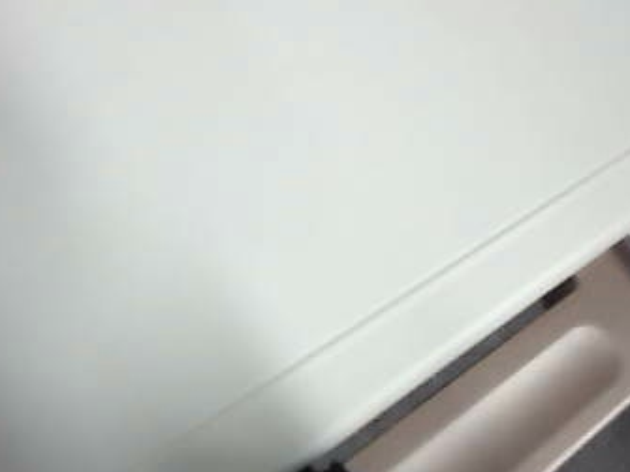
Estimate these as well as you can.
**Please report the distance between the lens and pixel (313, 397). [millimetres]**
120 millimetres

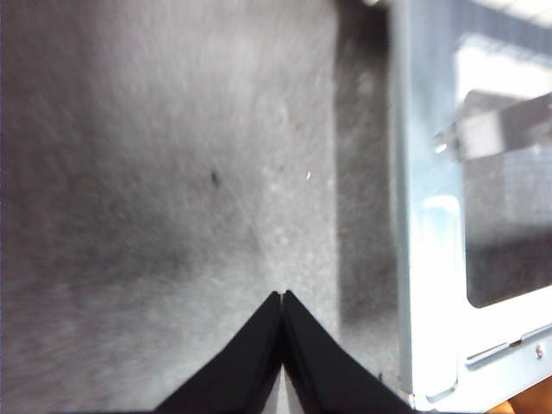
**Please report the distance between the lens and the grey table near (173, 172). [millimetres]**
136 millimetres

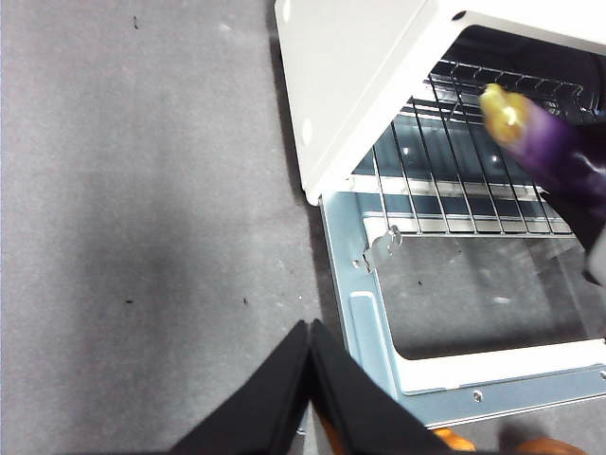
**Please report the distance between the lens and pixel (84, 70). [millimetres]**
340 millimetres

